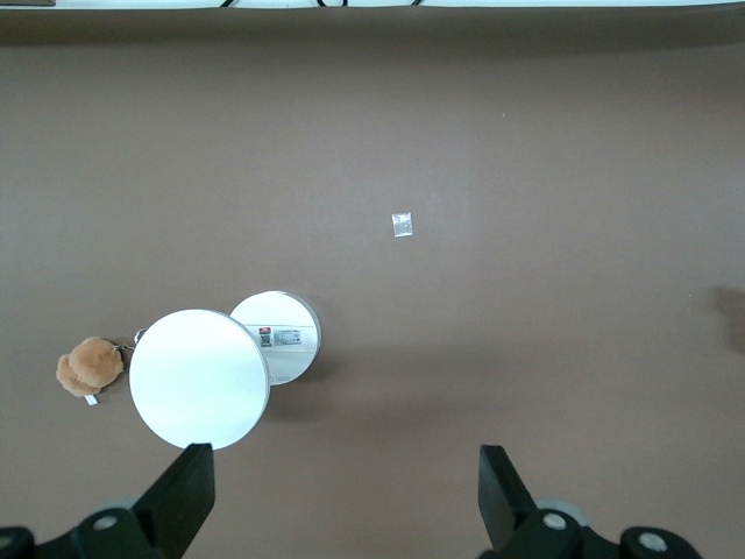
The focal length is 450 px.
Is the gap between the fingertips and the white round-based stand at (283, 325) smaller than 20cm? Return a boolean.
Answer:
false
